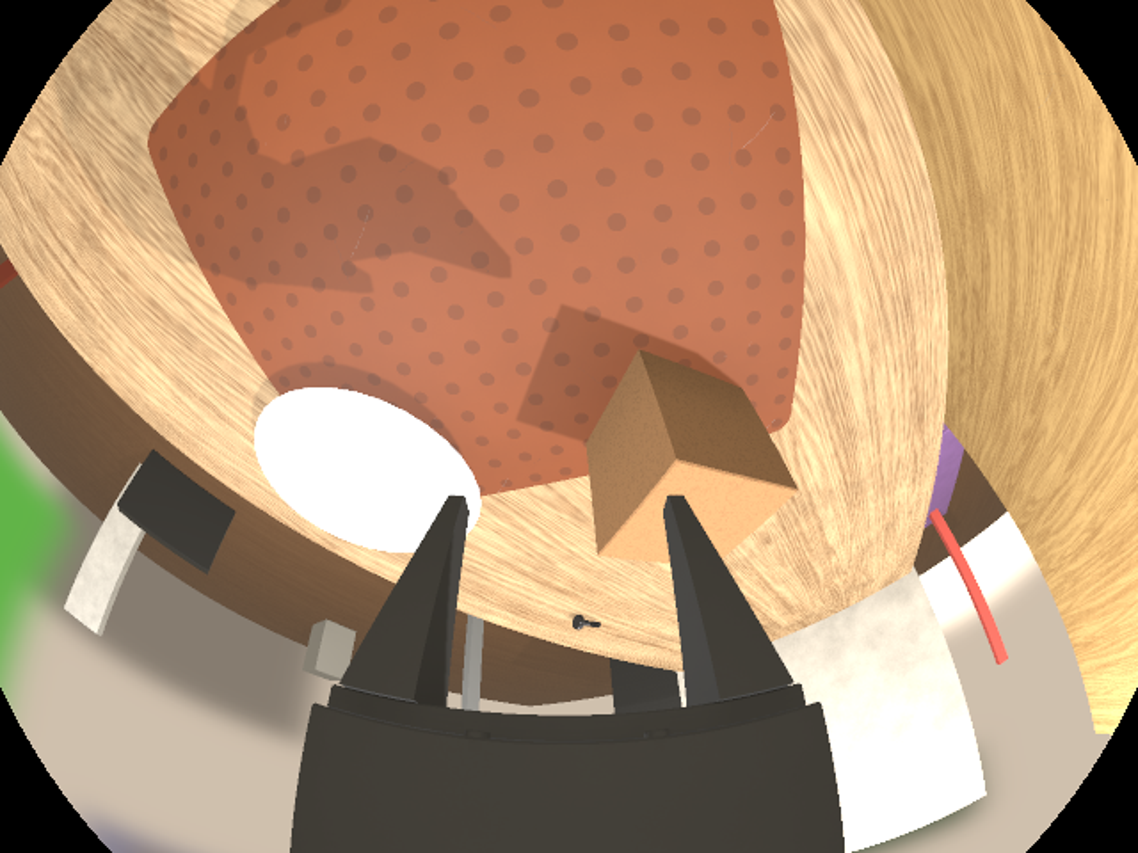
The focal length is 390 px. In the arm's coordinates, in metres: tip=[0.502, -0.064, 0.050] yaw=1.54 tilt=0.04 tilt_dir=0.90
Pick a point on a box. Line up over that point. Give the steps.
Box: pixel (680, 454)
Going straight down, the gripper lands at: (558, 333)
Offset right in the image ≈ 0.044 m
Offset up in the image ≈ -0.010 m
Image right, in the arm's axes = (cos(yaw), sin(yaw)) = (cos(1.54), sin(1.54)) = (0.031, 1.000)
Image up, in the arm's axes = (-sin(yaw), cos(yaw)) = (-1.000, 0.031)
Move = offset right · image right + offset up · image up = 0.044 · (0.031, 1.000) + (-0.010) · (-1.000, 0.031) = (0.011, 0.044) m
Goal = tip + move = (0.502, -0.064) + (0.011, 0.044) = (0.513, -0.020) m
Distance to move = √(0.011² + 0.044²) = 0.045 m
Lined up already (within 0.02 m)? 0.045 ≥ 0.02, so no
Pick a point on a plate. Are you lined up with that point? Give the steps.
Plate: pixel (360, 466)
Going straight down, the gripper lands at: (558, 333)
Offset right in the image ≈ -0.141 m
Offset up in the image ≈ -0.092 m
Image right, in the arm's axes = (cos(yaw), sin(yaw)) = (cos(1.54), sin(1.54)) = (0.031, 1.000)
Image up, in the arm's axes = (-sin(yaw), cos(yaw)) = (-1.000, 0.031)
Move = offset right · image right + offset up · image up = -0.141 · (0.031, 1.000) + (-0.092) · (-1.000, 0.031) = (0.088, -0.144) m
Goal = tip + move = (0.502, -0.064) + (0.088, -0.144) = (0.590, -0.208) m
Distance to move = √(0.088² + (-0.144)²) = 0.169 m
Lined up (within 0.02 m)? 0.169 ≥ 0.02, so no
